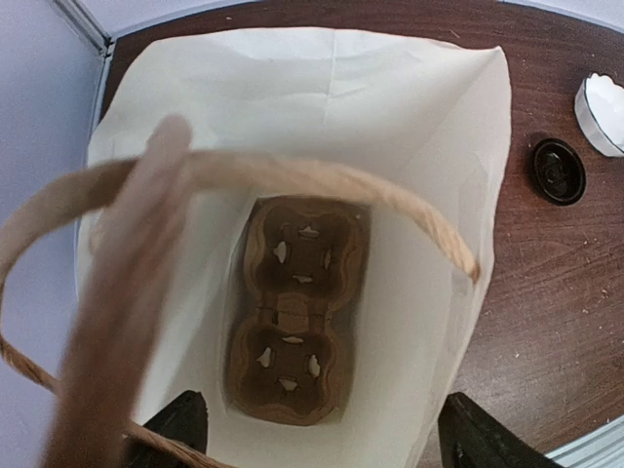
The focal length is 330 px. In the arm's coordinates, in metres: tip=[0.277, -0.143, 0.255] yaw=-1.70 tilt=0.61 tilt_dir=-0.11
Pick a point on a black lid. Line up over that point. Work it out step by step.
Black lid: at (558, 166)
Spot straight below the gripper: (327, 337)
Gap right in the image ≈ 0.309 m
Gap up in the image ≈ 0.201 m
Image right, in the arm's axes = (cos(yaw), sin(yaw)) = (cos(-1.70), sin(-1.70)) = (-0.129, -0.992)
Image up, in the arm's axes = (-sin(yaw), cos(yaw)) = (0.992, -0.129)
Move = gap right × image right + gap up × image up = 0.309 × (-0.129, -0.992) + 0.201 × (0.992, -0.129) = (0.160, -0.332) m
Target = tip + move = (0.277, -0.143) + (0.160, -0.332) = (0.437, -0.475) m
Distance to move = √(0.160² + (-0.332)²) = 0.369 m
Lined up before moving (within 0.02 m)? 0.369 ≥ 0.02, so no
